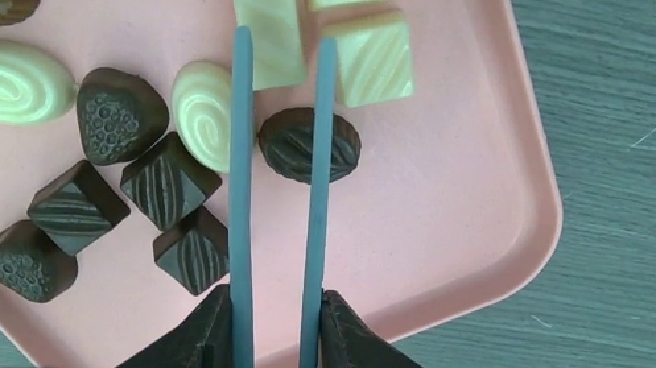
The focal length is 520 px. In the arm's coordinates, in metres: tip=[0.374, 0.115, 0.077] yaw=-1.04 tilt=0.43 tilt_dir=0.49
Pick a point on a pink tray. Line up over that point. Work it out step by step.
Pink tray: at (446, 219)
Where the gripper would land: (278, 217)
Error right in the image ~ 0.066 m
Error up in the image ~ 0.000 m
Image right, in the arm's axes = (cos(yaw), sin(yaw)) = (cos(-1.04), sin(-1.04)) = (0.506, -0.862)
Image up, in the arm's axes = (-sin(yaw), cos(yaw)) = (0.862, 0.506)
Move = error right * image right + error up * image up = 0.066 * (0.506, -0.862) + 0.000 * (0.862, 0.506) = (0.033, -0.057) m
Goal = tip + move = (0.374, 0.115) + (0.033, -0.057) = (0.407, 0.058) m
Distance to move = sqrt(0.033**2 + (-0.057)**2) = 0.066 m
Lined up before the move (within 0.02 m)? 0.066 >= 0.02, so no
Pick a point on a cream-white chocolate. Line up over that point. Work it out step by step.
Cream-white chocolate: at (372, 44)
Where the gripper would land: (278, 217)
Error right in the image ~ 0.029 m
Error up in the image ~ 0.065 m
Image right, in the arm's axes = (cos(yaw), sin(yaw)) = (cos(-1.04), sin(-1.04)) = (0.506, -0.862)
Image up, in the arm's axes = (-sin(yaw), cos(yaw)) = (0.862, 0.506)
Move = error right * image right + error up * image up = 0.029 * (0.506, -0.862) + 0.065 * (0.862, 0.506) = (0.071, 0.008) m
Goal = tip + move = (0.374, 0.115) + (0.071, 0.008) = (0.445, 0.123) m
Distance to move = sqrt(0.071**2 + 0.008**2) = 0.071 m
Lined up before the move (within 0.02 m)? 0.071 >= 0.02, so no
